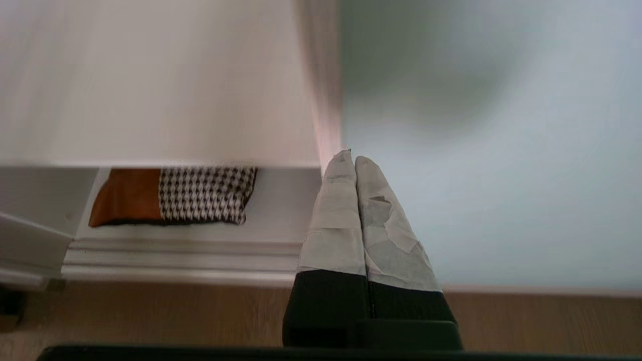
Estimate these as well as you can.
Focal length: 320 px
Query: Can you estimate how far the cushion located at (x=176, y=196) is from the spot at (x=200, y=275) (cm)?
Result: 22 cm.
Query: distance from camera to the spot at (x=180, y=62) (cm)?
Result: 50 cm.
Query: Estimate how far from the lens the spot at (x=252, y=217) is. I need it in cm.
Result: 89 cm.
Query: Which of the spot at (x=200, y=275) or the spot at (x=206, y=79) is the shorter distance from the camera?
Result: The spot at (x=206, y=79).
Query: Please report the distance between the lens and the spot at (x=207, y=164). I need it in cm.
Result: 43 cm.
